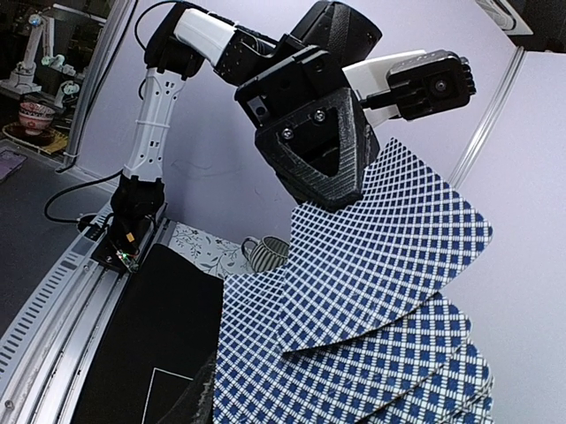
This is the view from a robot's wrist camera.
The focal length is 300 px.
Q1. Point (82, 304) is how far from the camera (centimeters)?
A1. Approx. 36.9 cm

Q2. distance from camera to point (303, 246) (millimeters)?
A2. Approx. 117 mm

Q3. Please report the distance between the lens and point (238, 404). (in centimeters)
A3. Approx. 6.8 cm

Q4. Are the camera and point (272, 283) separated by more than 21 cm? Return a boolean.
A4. False

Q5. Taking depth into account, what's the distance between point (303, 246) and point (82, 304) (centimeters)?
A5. Approx. 42.0 cm

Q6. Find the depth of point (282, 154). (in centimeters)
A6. Approx. 15.7 cm

